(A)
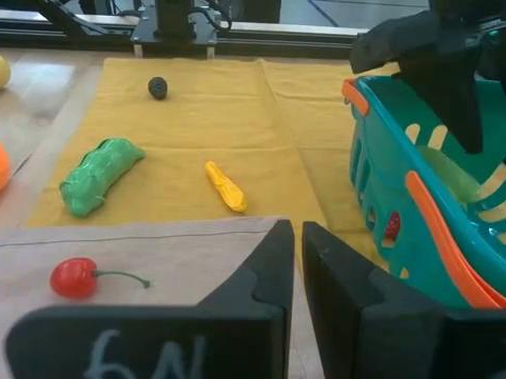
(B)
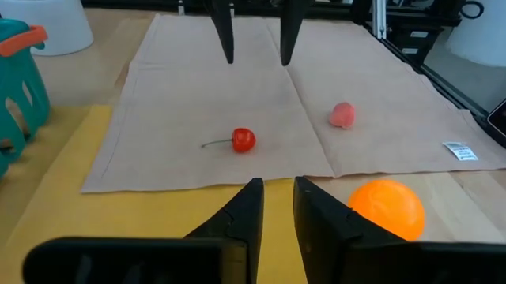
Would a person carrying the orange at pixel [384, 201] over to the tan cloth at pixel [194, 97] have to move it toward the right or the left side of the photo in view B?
left
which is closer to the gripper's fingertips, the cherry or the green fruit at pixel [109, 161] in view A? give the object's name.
cherry
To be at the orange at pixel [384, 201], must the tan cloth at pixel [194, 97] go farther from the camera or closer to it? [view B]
closer
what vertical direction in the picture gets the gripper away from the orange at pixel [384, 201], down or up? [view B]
up
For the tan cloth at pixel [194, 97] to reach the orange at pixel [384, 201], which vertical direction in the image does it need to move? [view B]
down
